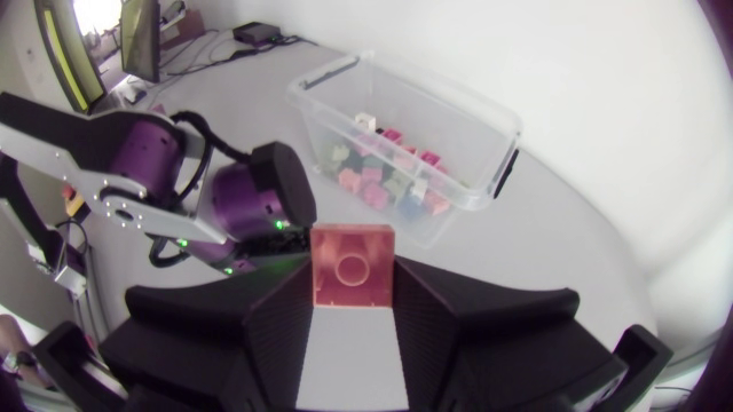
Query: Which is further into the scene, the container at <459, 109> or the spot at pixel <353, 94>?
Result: The spot at pixel <353, 94>.
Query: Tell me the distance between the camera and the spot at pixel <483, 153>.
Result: About 36.4 centimeters.
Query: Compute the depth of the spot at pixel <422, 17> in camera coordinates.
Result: About 50.7 centimeters.
